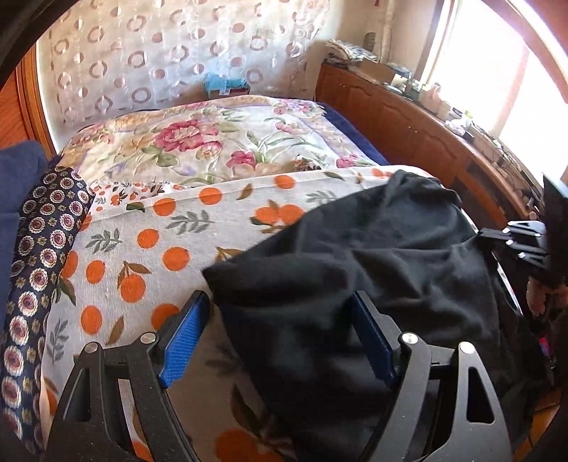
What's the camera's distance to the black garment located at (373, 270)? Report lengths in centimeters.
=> 13.7 centimeters
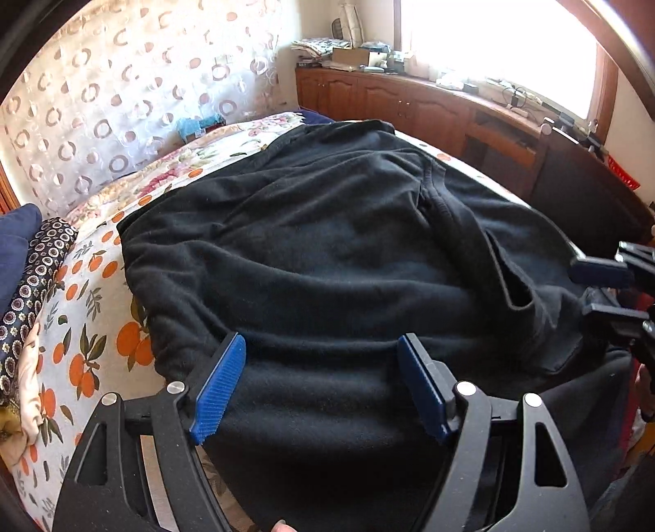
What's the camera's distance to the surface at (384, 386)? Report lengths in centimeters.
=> 10.0 centimeters
